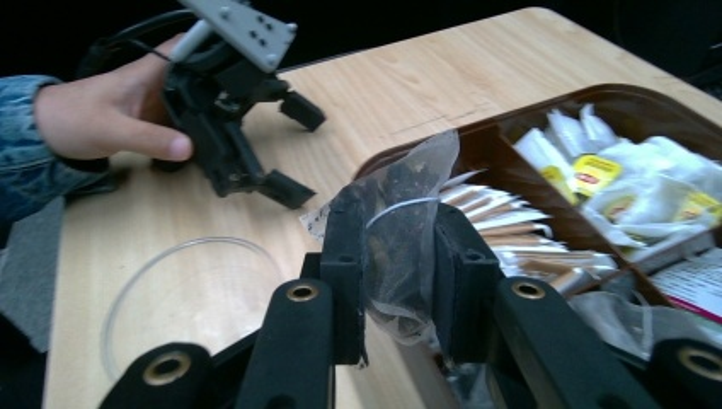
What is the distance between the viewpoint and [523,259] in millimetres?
199

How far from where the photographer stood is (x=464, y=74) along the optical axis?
16.07 inches

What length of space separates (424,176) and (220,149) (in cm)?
18.6

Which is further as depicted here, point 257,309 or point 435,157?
point 257,309

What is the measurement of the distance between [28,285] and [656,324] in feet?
4.505

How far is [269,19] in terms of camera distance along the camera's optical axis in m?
0.237

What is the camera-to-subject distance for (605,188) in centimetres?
22.7

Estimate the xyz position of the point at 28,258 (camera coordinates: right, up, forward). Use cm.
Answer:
(-97.7, -15.4, 108.1)

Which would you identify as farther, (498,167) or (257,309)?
(498,167)

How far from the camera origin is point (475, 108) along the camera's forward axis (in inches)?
14.57

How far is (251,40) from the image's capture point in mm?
224

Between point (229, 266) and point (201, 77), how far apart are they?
132 millimetres

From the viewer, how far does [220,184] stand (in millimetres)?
250

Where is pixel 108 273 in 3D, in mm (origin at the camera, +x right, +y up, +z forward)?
(-184, -50, 269)

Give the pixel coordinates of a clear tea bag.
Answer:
(395, 247)

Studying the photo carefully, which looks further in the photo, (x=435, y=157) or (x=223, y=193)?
(x=223, y=193)

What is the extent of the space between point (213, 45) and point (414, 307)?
22.2cm

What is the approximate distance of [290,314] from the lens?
0.212 ft
